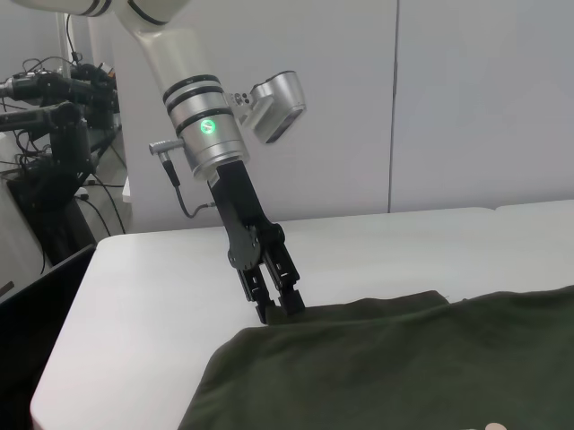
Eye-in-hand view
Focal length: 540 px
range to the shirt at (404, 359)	45.0 centimetres
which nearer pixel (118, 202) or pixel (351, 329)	pixel (351, 329)
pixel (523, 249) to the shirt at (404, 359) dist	31.9 centimetres
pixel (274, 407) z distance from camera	39.8 centimetres
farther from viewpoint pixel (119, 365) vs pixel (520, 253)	pixel (520, 253)
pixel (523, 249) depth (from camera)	68.9 centimetres
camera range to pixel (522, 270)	62.8 centimetres
